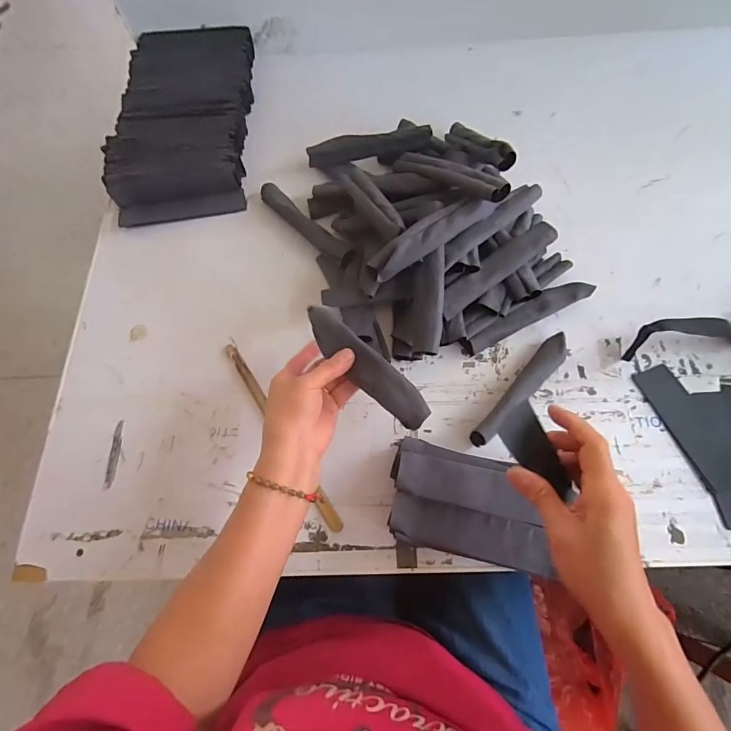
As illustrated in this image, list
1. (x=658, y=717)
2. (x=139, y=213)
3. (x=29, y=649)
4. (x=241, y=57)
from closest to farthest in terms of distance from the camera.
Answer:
(x=658, y=717) → (x=139, y=213) → (x=241, y=57) → (x=29, y=649)

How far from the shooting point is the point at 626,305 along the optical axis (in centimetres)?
55.8

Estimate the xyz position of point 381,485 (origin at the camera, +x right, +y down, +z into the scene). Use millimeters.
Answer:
(18, 139, 490)

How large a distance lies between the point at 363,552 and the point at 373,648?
0.089m

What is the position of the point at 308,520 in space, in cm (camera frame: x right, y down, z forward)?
(-6.4, 17.4, 47.4)

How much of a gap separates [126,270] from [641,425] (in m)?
0.707

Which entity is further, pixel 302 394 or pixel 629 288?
pixel 629 288

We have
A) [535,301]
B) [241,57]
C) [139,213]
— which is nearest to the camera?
[535,301]

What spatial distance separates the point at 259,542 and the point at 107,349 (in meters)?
0.372

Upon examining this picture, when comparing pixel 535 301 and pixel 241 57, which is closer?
pixel 535 301

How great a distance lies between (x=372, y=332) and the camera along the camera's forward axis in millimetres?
539

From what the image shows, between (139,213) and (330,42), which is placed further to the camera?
(330,42)

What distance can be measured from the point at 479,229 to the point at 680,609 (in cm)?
117.3

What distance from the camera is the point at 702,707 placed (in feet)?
0.902

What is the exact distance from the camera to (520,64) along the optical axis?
0.812m

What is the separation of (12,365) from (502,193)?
190.7 centimetres

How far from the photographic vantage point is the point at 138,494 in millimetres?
494

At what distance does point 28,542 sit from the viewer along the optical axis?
475 millimetres

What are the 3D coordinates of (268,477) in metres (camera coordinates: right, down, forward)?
(-0.083, 0.096, 0.362)

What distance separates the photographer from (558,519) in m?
0.312

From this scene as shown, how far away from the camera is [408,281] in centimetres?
52.6

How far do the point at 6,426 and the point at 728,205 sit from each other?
2.146 metres

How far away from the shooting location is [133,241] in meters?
0.626
